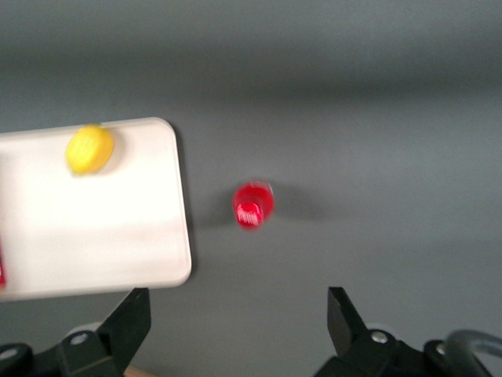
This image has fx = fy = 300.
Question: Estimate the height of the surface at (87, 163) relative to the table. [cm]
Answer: 4.7 centimetres

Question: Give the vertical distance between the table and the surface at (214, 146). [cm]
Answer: 0.0 centimetres

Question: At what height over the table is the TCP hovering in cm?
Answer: 31.5 centimetres

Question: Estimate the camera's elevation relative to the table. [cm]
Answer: 46.5 centimetres

